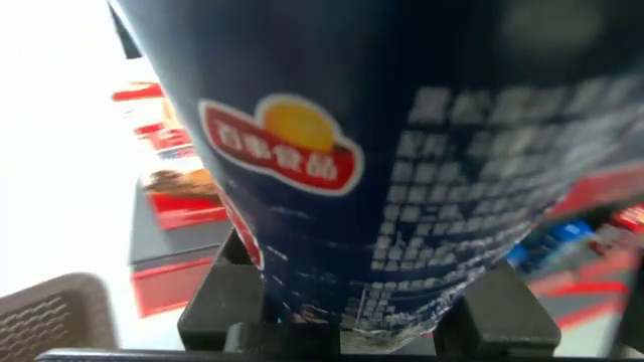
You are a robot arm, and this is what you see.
How far back from the lens is the spot at (97, 320)?
11.7 in
If you stretched a string from the spot at (218, 231) straight to the spot at (149, 296), how long would it be?
2.9 in
Please estimate how far the spot at (206, 250) lies from the spot at (52, 300).
6.0 in
Estimate the camera's range to the spot at (149, 225).
11.4 in
From this vantage point, how far off is the spot at (52, 300)?
11.5 in
From where this photo was taken, how far away is the spot at (218, 231)?
11.5 in
